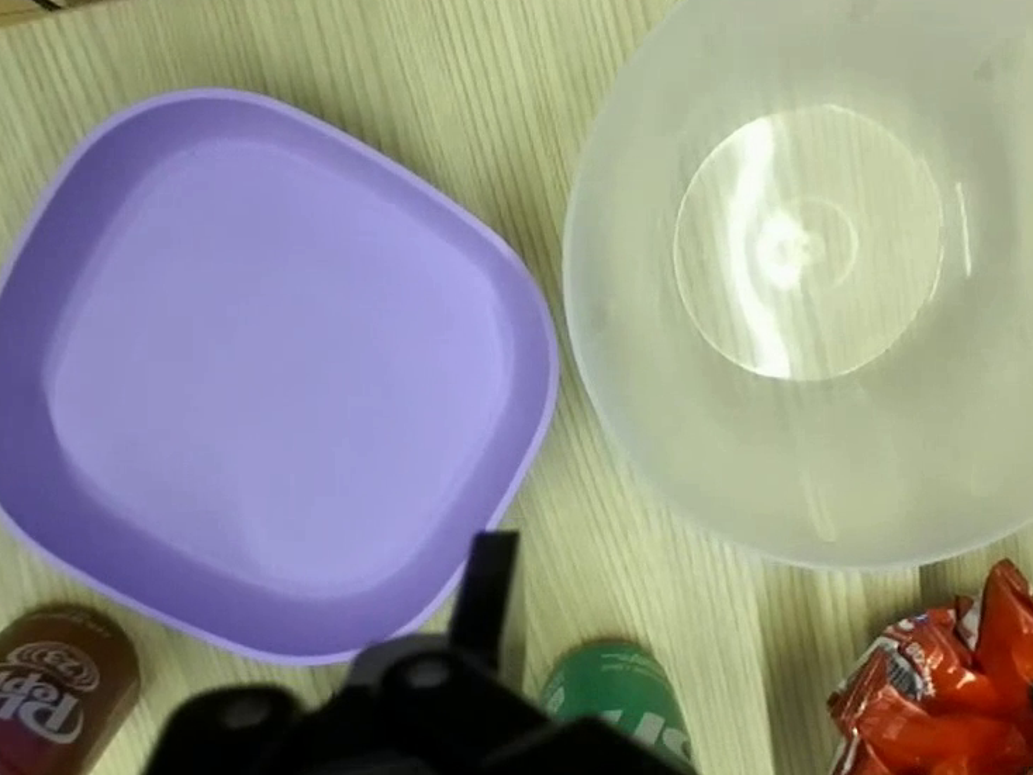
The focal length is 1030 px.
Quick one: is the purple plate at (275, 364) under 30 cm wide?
yes
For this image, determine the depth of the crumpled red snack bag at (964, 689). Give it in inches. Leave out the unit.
15.9
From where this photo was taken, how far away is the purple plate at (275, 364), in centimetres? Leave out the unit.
38.1
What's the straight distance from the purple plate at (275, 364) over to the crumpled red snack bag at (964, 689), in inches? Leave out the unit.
11.5
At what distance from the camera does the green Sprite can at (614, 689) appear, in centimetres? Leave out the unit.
38.0
